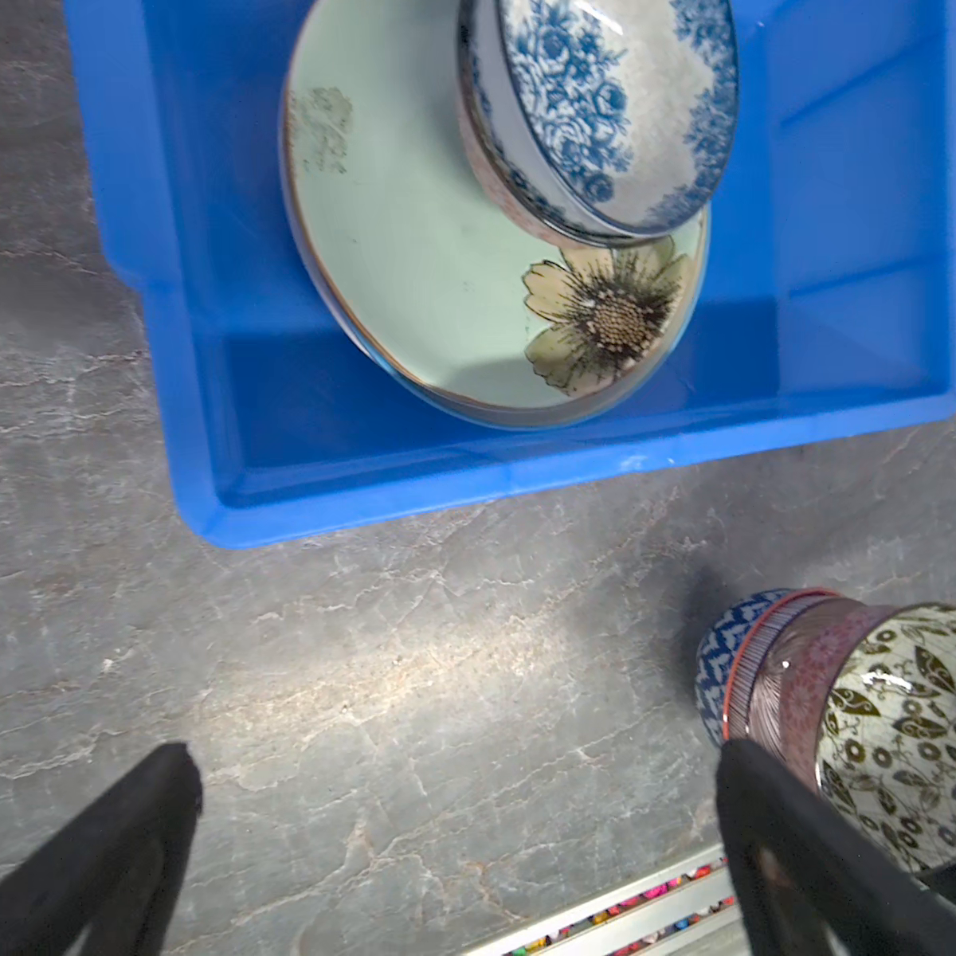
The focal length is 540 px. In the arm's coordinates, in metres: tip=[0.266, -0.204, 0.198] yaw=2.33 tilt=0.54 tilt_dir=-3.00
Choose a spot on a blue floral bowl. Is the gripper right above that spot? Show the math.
Blue floral bowl: at (597, 84)
Spot straight below the gripper: (314, 567)
Gap right in the picture: about 0.112 m
Gap up in the picture: about 0.201 m
Picture right, in the arm's axes = (cos(yaw), sin(yaw)) = (cos(2.33), sin(2.33)) = (-0.688, 0.725)
Picture up, in the arm's axes = (-sin(yaw), cos(yaw)) = (-0.725, -0.688)
Move = gap right * picture right + gap up * picture up = 0.112 * (-0.688, 0.725) + 0.201 * (-0.725, -0.688) = (-0.223, -0.057) m
Goal = tip + move = (0.266, -0.204) + (-0.223, -0.057) = (0.043, -0.261) m
Distance to move = sqrt((-0.223)^2 + (-0.057)^2) = 0.230 m
Lined up (within 0.02 m)? 0.230 >= 0.02, so no
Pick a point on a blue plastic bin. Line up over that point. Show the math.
Blue plastic bin: at (820, 350)
Spot straight below the gripper: (314, 567)
Gap right in the picture: about 0.294 m
Gap up in the picture: about 0.111 m
Picture right, in the arm's axes = (cos(yaw), sin(yaw)) = (cos(2.33), sin(2.33)) = (-0.688, 0.725)
Picture up, in the arm's axes = (-sin(yaw), cos(yaw)) = (-0.725, -0.688)
Move = gap right * picture right + gap up * picture up = 0.294 * (-0.688, 0.725) + 0.111 * (-0.725, -0.688) = (-0.283, 0.137) m
Goal = tip + move = (0.266, -0.204) + (-0.283, 0.137) = (-0.017, -0.067) m
Distance to move = sqrt((-0.283)^2 + 0.137^2) = 0.314 m
Lined up already (within 0.02 m)? 0.314 >= 0.02, so no
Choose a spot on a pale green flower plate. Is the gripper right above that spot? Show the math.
Pale green flower plate: at (523, 333)
Spot straight below the gripper: (314, 567)
Gap right in the picture: about 0.092 m
Gap up in the picture: about 0.107 m
Picture right, in the arm's axes = (cos(yaw), sin(yaw)) = (cos(2.33), sin(2.33)) = (-0.688, 0.725)
Picture up, in the arm's axes = (-sin(yaw), cos(yaw)) = (-0.725, -0.688)
Move = gap right * picture right + gap up * picture up = 0.092 * (-0.688, 0.725) + 0.107 * (-0.725, -0.688) = (-0.141, -0.007) m
Goal = tip + move = (0.266, -0.204) + (-0.141, -0.007) = (0.125, -0.211) m
Distance to move = sqrt((-0.141)^2 + (-0.007)^2) = 0.141 m
Lined up (within 0.02 m)? 0.141 >= 0.02, so no
